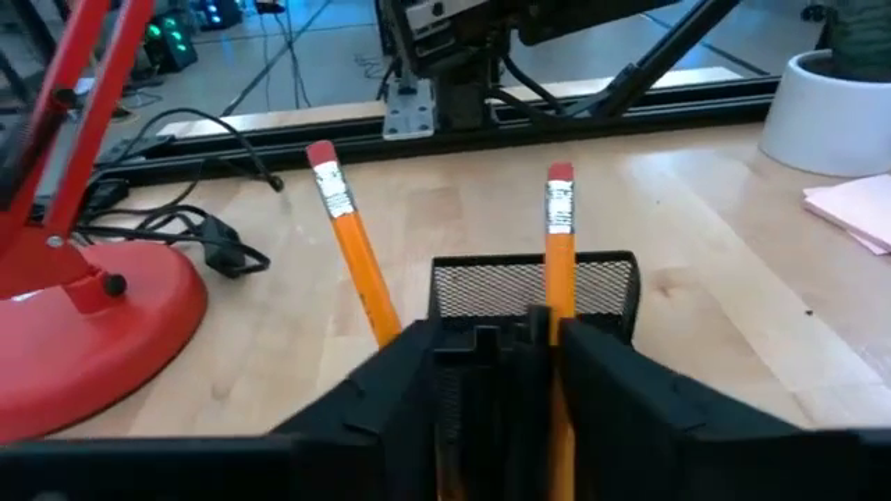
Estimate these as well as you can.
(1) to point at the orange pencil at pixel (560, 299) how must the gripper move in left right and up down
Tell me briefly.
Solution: Move 1.7 cm right and 0.7 cm up to align with the orange pencil at pixel (560, 299).
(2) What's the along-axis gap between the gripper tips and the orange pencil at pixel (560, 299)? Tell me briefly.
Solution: Approximately 0.5 cm.
